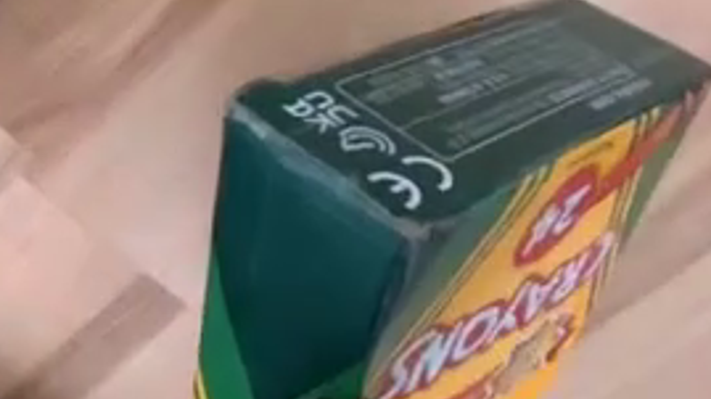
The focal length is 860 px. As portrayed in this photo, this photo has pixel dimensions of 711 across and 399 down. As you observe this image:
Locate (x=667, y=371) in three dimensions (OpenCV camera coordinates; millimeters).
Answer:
(75, 42, 212)

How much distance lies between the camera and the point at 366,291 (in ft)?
0.327

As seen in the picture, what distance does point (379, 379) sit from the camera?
105 mm

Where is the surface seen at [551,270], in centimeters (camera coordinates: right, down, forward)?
(3.0, 1.2, 13.7)

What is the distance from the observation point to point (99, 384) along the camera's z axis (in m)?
0.195

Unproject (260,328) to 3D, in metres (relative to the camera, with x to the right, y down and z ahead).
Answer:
(-0.013, 0.017, 0.110)

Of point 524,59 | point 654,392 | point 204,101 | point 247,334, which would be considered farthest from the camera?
point 654,392

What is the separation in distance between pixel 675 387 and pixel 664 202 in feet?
0.173

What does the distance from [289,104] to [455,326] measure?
37 millimetres

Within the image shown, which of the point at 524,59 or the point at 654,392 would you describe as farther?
the point at 654,392

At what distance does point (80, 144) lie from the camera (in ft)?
0.557

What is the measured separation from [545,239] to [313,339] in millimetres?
42

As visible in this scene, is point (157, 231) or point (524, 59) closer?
point (524, 59)

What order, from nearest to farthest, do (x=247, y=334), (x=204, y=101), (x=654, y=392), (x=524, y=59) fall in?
(x=247, y=334) → (x=524, y=59) → (x=204, y=101) → (x=654, y=392)

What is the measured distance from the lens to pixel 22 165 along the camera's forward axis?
170mm

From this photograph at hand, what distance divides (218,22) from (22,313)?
7.9 cm

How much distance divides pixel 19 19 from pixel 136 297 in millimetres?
63

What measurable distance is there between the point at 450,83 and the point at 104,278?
93 mm

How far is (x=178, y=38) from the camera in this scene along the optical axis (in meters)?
0.163

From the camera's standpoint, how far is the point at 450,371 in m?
0.124

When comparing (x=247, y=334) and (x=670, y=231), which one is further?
(x=670, y=231)

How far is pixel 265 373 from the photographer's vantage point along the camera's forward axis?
111 millimetres

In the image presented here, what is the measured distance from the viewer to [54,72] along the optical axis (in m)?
0.163
